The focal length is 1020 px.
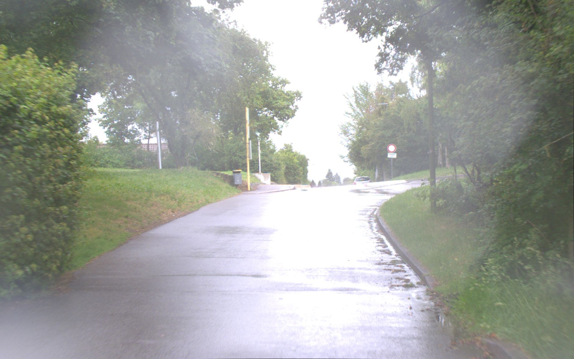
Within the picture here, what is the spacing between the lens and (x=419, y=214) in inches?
872

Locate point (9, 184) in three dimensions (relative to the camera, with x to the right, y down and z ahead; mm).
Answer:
(-2586, 78, 9602)

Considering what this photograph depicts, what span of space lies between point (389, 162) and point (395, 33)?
2246 inches

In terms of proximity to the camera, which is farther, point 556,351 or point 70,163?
point 70,163

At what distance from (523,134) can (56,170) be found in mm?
4811

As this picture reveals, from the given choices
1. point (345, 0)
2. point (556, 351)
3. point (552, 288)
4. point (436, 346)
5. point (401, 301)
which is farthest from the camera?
point (345, 0)

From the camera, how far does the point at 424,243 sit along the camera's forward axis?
16312 millimetres

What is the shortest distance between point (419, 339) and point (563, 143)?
275cm

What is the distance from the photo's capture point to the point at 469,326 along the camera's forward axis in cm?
954

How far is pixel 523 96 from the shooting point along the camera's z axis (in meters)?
9.08

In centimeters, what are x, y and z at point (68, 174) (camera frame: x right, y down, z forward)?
(-247, -1, 1169)

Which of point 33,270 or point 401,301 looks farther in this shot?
point 401,301

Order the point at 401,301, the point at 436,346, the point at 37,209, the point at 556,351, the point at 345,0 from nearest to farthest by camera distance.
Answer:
the point at 556,351
the point at 436,346
the point at 37,209
the point at 401,301
the point at 345,0

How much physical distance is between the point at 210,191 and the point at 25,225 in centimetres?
2363

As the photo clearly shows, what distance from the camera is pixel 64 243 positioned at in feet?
38.3

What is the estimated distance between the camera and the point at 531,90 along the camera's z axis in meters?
9.51

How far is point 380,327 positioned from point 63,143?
478 cm

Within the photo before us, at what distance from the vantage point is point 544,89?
8.98 m

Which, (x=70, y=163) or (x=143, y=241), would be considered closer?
(x=70, y=163)

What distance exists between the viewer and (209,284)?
488 inches

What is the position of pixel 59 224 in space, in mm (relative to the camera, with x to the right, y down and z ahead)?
(-2548, 550, 11587)

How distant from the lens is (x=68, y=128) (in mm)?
11640

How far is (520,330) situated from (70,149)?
544 centimetres
